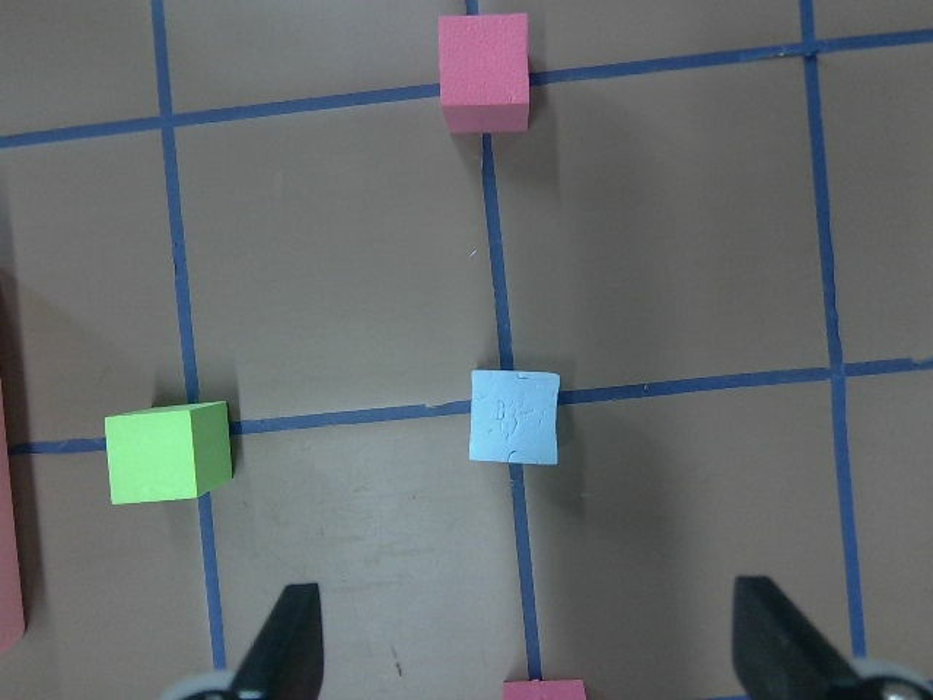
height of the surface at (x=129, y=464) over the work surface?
Its height is 6.3 centimeters.
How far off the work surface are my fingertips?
The drop is 34.6 centimeters.
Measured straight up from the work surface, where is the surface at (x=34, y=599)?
Its height is 0.0 centimeters.
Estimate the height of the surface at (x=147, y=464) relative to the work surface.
It's 6.2 centimeters up.
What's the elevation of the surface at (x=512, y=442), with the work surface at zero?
Its height is 5.9 centimeters.
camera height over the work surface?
The camera is at 50.7 centimeters.
